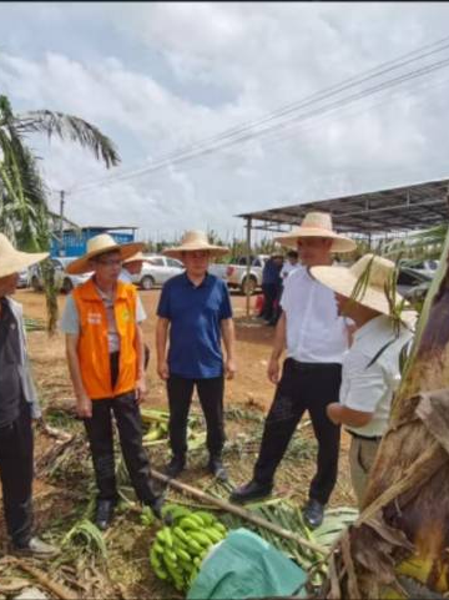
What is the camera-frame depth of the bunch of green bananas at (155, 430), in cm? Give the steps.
Edge pixels: (144, 431), (167, 431)
Real size parallel to the image plane ≈ 21.2 cm
Apparent size = 167 − 144 = 23 px
Focal length ≈ 490 px
Depth = focal length × real size / apparent size = 490 × 21.2 / 23 = 451.7 cm
